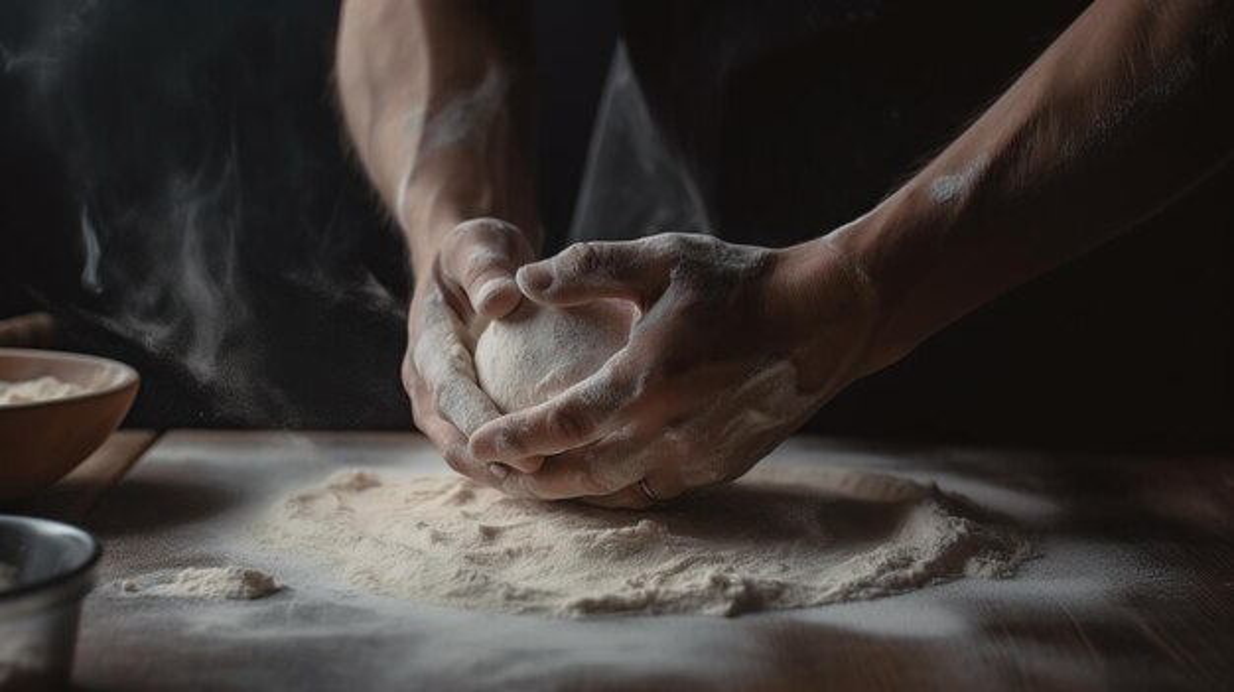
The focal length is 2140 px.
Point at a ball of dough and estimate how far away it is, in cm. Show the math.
Pixel: (548, 349)
Opposite edges: (478, 377), (633, 314)
Span in pixels = √((633 − 478)² + (377 − 314)²) = 167 px
Actual span ≈ 7.9 cm
Distance from the camera = focal length × actual span / span in pixels = 2140 × 7.9 / 167 = 101.2 cm
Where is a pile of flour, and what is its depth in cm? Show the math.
Pixel: (643, 547)
Opposite edges: (265, 541), (1028, 547)
Span in pixels = √((1028 − 265)² + (547 − 541)²) = 763 px
Actual span ≈ 34.6 cm
Distance from the camera = focal length × actual span / span in pixels = 2140 × 34.6 / 763 = 97.0 cm
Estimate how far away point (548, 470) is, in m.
0.979
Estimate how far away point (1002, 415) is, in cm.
129.0
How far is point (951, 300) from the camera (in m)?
0.994
